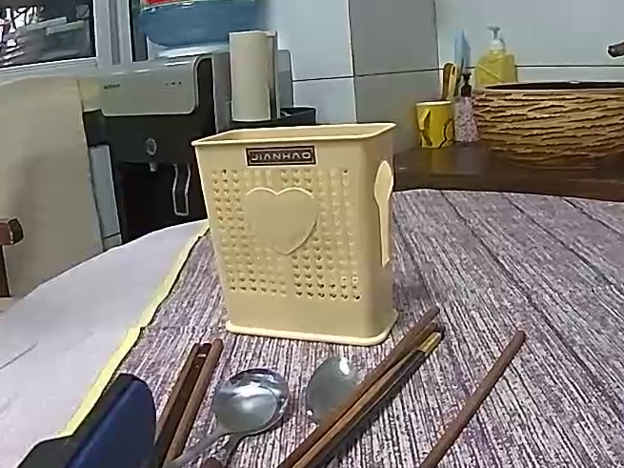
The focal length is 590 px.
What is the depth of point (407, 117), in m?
1.366
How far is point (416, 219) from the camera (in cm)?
74.4
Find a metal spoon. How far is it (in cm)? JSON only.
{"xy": [332, 380], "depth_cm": 34.8}
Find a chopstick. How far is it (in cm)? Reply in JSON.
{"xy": [454, 427], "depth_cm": 31.3}
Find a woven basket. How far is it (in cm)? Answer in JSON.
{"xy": [533, 122], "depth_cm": 98.0}
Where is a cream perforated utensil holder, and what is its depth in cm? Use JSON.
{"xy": [295, 204], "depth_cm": 40.6}
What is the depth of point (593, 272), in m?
0.529
